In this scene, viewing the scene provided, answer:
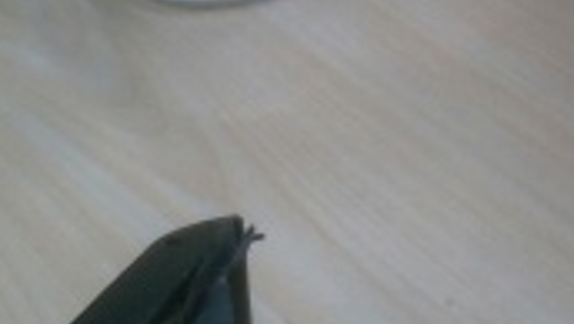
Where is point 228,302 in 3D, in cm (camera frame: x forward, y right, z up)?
(8.8, -0.7, -1.7)

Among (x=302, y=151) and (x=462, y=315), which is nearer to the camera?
(x=462, y=315)

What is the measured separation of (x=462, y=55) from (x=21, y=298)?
12.4cm

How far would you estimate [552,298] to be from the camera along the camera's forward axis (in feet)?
0.473

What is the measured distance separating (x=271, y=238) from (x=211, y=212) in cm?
1.8

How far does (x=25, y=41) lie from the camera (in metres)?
0.235

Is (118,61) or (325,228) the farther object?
(118,61)

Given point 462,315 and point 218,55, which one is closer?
point 462,315

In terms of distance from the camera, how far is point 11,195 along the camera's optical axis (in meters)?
0.195

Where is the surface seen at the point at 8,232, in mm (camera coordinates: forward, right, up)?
(187, -64, -17)

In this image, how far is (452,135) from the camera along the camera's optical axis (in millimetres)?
179

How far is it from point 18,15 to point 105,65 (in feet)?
0.137

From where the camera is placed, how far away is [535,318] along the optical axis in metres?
0.142

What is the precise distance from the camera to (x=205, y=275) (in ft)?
0.277

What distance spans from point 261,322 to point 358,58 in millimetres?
83

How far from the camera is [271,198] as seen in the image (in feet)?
0.582

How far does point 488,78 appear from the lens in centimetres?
18.9

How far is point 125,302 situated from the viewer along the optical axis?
0.255 ft

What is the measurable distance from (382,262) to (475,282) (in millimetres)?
21

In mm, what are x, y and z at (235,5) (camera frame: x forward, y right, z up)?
(229, -14, 47)
